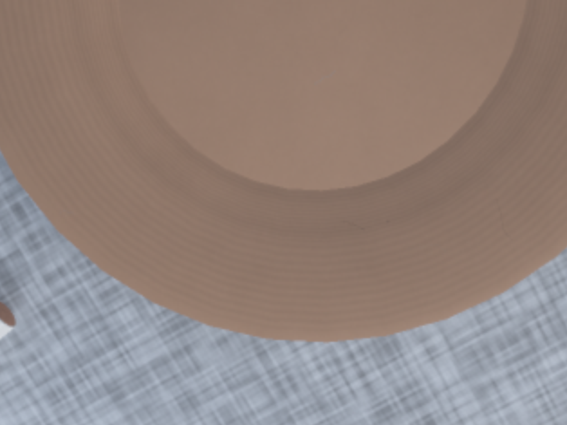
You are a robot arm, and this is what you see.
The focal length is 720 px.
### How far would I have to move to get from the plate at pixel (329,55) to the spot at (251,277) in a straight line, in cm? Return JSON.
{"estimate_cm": 6.5}

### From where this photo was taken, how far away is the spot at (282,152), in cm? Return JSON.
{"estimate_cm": 20.7}

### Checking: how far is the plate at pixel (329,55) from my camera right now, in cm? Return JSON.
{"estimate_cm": 20.5}

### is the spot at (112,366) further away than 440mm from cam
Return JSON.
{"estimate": false}

